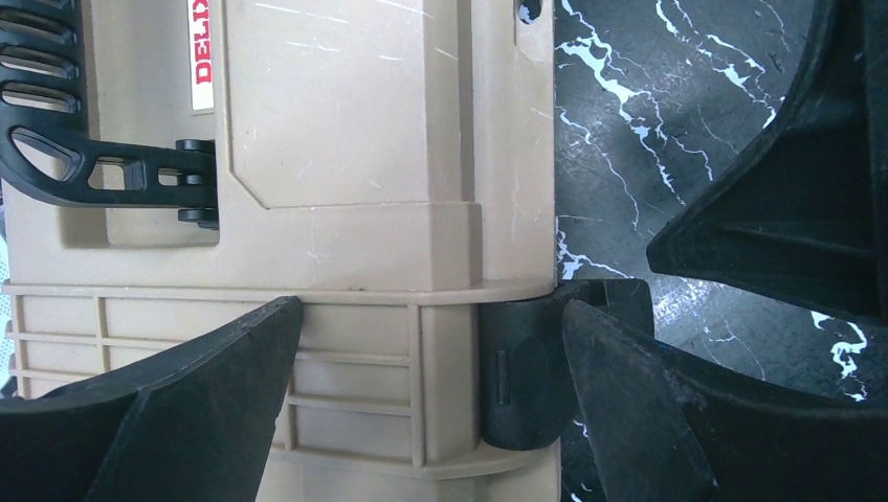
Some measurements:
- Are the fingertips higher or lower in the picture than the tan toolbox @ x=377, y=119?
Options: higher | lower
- lower
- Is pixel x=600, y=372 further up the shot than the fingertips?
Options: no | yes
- no
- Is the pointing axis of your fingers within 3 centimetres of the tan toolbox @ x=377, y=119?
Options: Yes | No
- No
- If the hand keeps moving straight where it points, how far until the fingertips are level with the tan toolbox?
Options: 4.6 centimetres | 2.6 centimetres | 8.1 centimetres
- 4.6 centimetres
